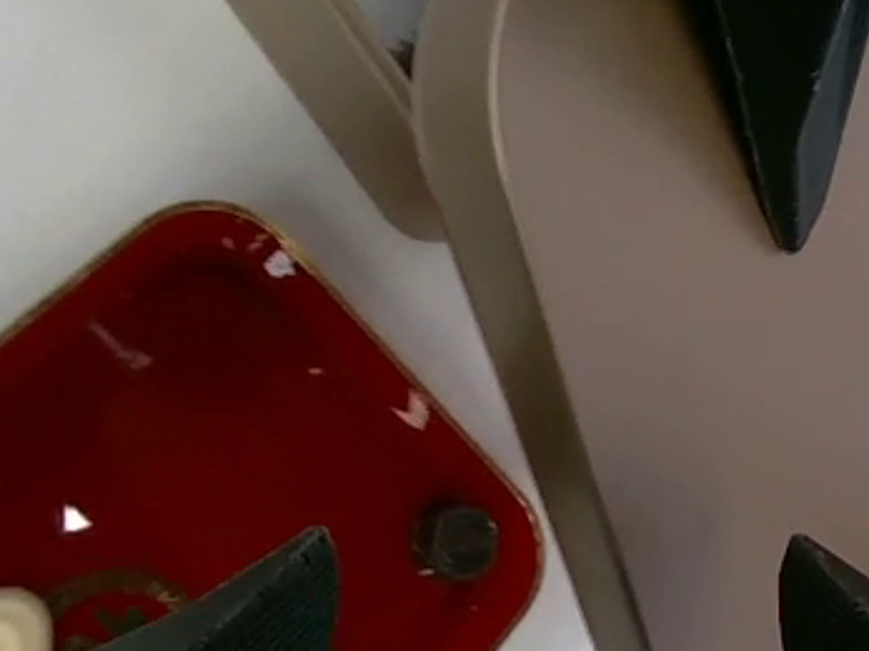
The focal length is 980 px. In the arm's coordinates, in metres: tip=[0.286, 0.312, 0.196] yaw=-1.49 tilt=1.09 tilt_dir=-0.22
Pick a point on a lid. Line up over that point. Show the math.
Lid: pixel (722, 396)
Spot straight below the gripper: (553, 557)
Gap right in the image ≈ 0.028 m
Gap up in the image ≈ 0.027 m
Image right, in the arm's axes = (cos(yaw), sin(yaw)) = (cos(-1.49), sin(-1.49)) = (0.081, -0.997)
Image up, in the arm's axes = (-sin(yaw), cos(yaw)) = (0.997, 0.081)
Move = gap right * image right + gap up * image up = 0.028 * (0.081, -0.997) + 0.027 * (0.997, 0.081) = (0.029, -0.026) m
Target = tip + move = (0.286, 0.312) + (0.029, -0.026) = (0.315, 0.286) m
Length of the move = sqrt(0.029^2 + (-0.026)^2) = 0.039 m
Lined up before the move (within 0.02 m)? 0.039 >= 0.02, so no
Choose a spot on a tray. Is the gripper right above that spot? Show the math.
Tray: pixel (194, 409)
Spot straight below the gripper: (553, 557)
Gap right in the image ≈ -0.027 m
Gap up in the image ≈ 0.045 m
Image right, in the arm's axes = (cos(yaw), sin(yaw)) = (cos(-1.49), sin(-1.49)) = (0.081, -0.997)
Image up, in the arm's axes = (-sin(yaw), cos(yaw)) = (0.997, 0.081)
Move = gap right * image right + gap up * image up = -0.027 * (0.081, -0.997) + 0.045 * (0.997, 0.081) = (0.043, 0.031) m
Target = tip + move = (0.286, 0.312) + (0.043, 0.031) = (0.329, 0.343) m
Length of the move = sqrt(0.043^2 + 0.031^2) = 0.053 m
Lined up (within 0.02 m)? 0.053 >= 0.02, so no
